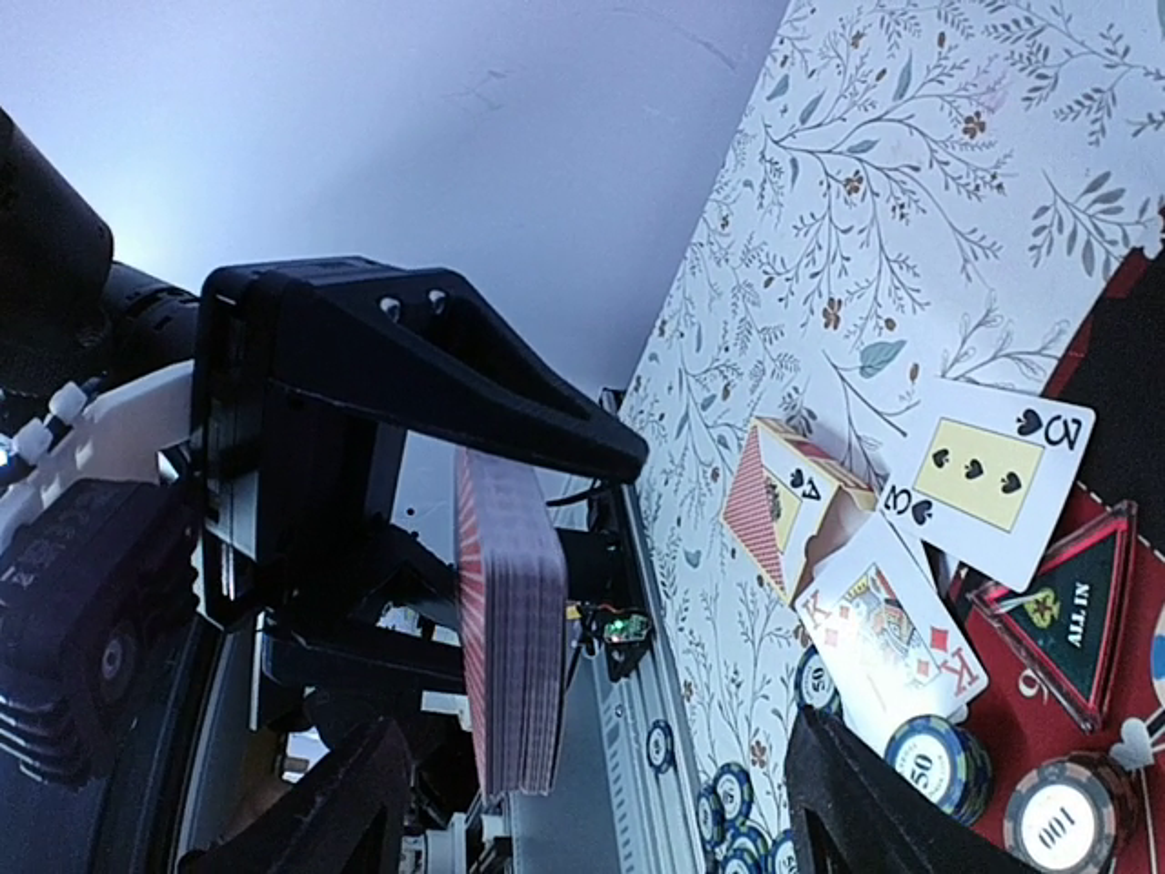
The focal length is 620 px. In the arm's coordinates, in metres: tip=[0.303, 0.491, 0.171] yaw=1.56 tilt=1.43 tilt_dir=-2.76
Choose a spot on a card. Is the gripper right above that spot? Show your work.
Card: pixel (980, 487)
Spot straight below the gripper: (594, 751)
Offset right in the image ~ -0.004 m
Offset up in the image ~ 0.087 m
Image right, in the arm's axes = (cos(yaw), sin(yaw)) = (cos(1.56), sin(1.56)) = (0.011, 1.000)
Image up, in the arm's axes = (-sin(yaw), cos(yaw)) = (-1.000, 0.011)
Move = offset right * image right + offset up * image up = -0.004 * (0.011, 1.000) + 0.087 * (-1.000, 0.011) = (-0.087, -0.003) m
Goal = tip + move = (0.303, 0.491) + (-0.087, -0.003) = (0.216, 0.488) m
Distance to move = sqrt((-0.087)**2 + (-0.003)**2) = 0.087 m
Lined up (within 0.02 m)? 0.087 >= 0.02, so no
